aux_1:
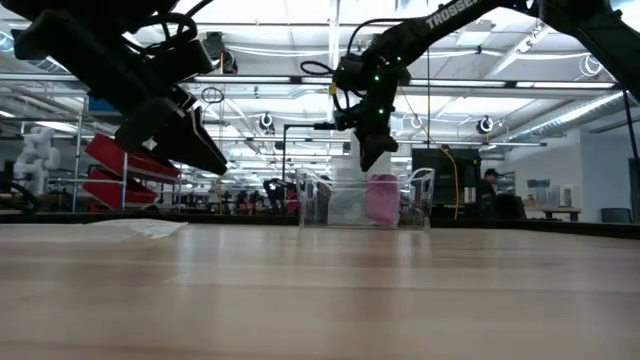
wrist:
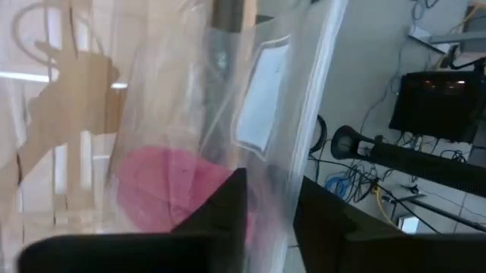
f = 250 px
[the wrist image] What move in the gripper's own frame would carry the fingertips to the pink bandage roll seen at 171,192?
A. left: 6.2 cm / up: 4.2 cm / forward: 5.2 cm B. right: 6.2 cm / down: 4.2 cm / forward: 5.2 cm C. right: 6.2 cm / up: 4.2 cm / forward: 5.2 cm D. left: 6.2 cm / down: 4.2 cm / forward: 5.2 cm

D. left: 6.2 cm / down: 4.2 cm / forward: 5.2 cm

